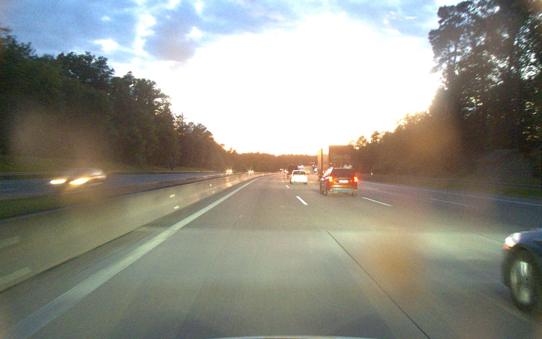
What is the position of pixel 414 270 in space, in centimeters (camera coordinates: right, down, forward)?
(222, 157, 727)

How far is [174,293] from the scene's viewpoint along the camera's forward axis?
5704mm

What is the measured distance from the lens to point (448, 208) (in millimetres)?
19715

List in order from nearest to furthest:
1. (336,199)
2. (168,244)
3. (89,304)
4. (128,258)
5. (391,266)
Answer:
1. (89,304)
2. (391,266)
3. (128,258)
4. (168,244)
5. (336,199)

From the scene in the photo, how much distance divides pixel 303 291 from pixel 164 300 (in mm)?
1743

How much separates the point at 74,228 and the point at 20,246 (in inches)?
70.2

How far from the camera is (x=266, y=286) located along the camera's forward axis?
614 centimetres

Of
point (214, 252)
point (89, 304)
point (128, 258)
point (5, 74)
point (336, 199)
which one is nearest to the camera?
point (89, 304)

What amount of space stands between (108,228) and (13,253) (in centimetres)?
352

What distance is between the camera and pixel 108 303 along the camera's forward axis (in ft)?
17.2

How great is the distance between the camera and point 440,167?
73962 millimetres

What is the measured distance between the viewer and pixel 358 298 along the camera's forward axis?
5571mm

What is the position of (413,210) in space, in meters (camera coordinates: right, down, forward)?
(5.52, 1.66, 18.17)

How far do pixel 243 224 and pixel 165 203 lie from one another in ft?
11.5

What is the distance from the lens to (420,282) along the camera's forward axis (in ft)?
21.0

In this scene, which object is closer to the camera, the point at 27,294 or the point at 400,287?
the point at 27,294

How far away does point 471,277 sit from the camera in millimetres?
6761

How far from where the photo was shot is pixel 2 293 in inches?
216

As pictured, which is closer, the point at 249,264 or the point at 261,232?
the point at 249,264

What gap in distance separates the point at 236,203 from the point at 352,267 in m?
14.2

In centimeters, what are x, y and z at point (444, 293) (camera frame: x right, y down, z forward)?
(220, 158, 594)

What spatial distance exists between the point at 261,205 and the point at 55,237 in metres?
13.2
